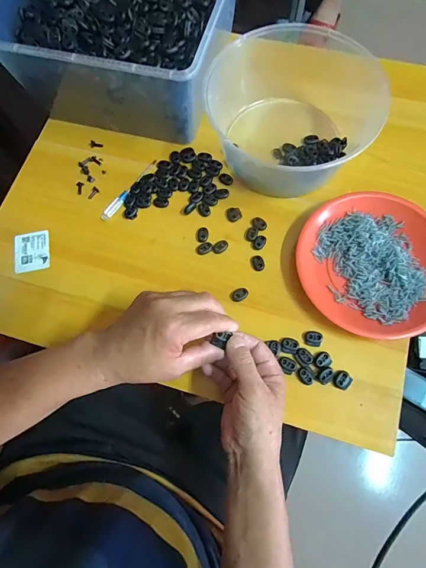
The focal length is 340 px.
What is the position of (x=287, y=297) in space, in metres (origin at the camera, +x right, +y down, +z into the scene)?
(0.098, 0.017, 0.440)

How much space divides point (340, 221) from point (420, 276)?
12.1cm

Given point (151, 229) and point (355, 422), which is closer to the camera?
point (355, 422)

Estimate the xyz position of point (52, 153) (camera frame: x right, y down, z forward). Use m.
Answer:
(-0.248, -0.201, 0.517)

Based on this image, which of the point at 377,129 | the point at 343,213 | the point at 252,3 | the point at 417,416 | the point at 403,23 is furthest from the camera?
the point at 403,23

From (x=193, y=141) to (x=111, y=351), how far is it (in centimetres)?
35.7

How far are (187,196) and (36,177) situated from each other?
23.3 cm

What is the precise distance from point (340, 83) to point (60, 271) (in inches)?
19.21

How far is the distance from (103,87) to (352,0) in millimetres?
1840

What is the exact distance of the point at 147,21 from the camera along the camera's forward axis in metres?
0.447

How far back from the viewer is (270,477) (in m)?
0.312

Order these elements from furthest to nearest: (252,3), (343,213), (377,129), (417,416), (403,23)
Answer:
(403,23) > (252,3) > (417,416) > (343,213) > (377,129)

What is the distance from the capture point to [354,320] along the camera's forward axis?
416mm

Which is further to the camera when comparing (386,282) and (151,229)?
(151,229)

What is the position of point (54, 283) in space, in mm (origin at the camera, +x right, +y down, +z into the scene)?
(-217, 0, 459)

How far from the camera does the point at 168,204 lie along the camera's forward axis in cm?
48.9

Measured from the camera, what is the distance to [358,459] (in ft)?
2.965

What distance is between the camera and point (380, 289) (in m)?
0.427

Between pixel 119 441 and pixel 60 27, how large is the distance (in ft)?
1.850

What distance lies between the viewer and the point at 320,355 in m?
0.414

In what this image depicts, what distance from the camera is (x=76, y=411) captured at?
1.484 ft

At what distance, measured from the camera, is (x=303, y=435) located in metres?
0.533
